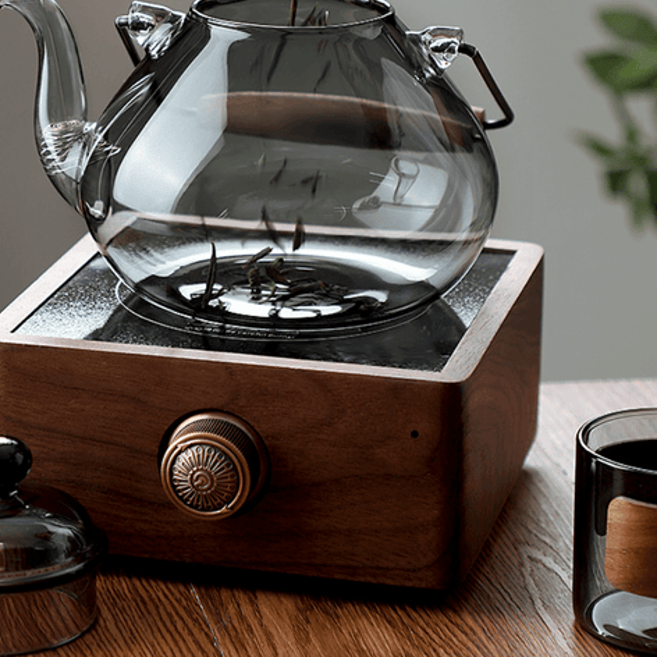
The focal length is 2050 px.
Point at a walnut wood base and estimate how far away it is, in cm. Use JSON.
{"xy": [312, 429], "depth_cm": 69.0}
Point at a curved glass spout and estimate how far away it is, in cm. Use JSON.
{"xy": [57, 95], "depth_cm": 74.0}
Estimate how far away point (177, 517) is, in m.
0.709
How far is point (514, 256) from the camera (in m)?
0.814
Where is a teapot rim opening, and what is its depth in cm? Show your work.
Pixel: (283, 3)
Opposite edges: (191, 7), (394, 10)
Size in the image = √((394 − 191)² + (10 − 7)²) = 203 px
Actual size ≈ 7.3 cm
Depth = focal length × actual size / size in the image = 2050 × 7.3 / 203 = 73.7 cm
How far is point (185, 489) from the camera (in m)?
0.691
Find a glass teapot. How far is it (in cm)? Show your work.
Pixel: (273, 159)
Opposite edges: (39, 113), (494, 201)
Size in the image = √((494 − 39)² + (201 − 113)²) = 463 px
Actual size ≈ 16.1 cm
Depth = focal length × actual size / size in the image = 2050 × 16.1 / 463 = 71.3 cm
